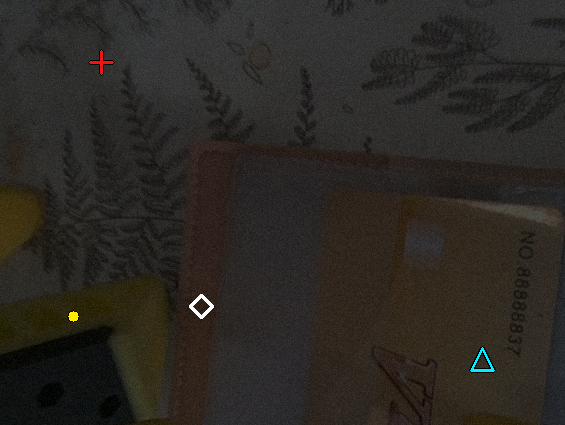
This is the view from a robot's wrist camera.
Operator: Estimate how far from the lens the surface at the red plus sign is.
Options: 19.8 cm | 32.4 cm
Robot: 19.8 cm
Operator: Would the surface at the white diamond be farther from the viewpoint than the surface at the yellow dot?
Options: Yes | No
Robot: Yes
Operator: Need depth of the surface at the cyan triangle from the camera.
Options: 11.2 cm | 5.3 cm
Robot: 11.2 cm
